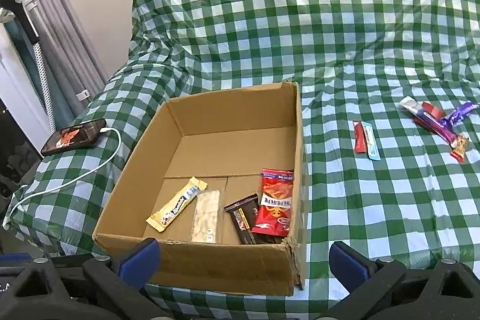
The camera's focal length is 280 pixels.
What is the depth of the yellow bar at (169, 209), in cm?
50.1
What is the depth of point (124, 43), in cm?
100.4
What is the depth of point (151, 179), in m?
0.510
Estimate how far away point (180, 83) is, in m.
0.759
